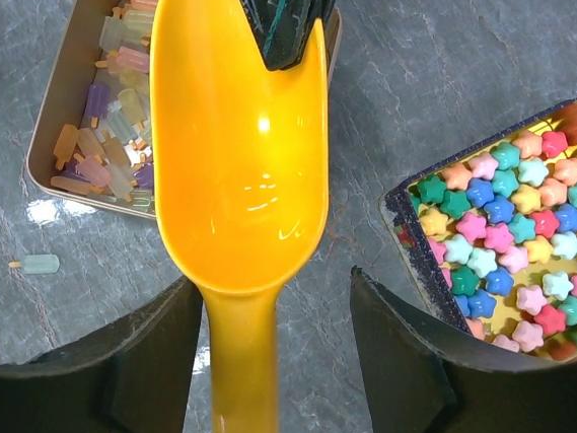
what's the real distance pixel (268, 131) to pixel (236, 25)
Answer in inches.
It's about 1.5 inches.
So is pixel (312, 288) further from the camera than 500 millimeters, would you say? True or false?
false
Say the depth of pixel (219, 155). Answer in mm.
About 151 millimeters from the camera.
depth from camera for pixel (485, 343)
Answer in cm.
The depth is 8.7 centimeters.
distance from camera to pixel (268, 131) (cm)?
The depth is 15.1 centimeters.
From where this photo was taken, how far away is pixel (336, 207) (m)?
I'd say 0.329 meters.
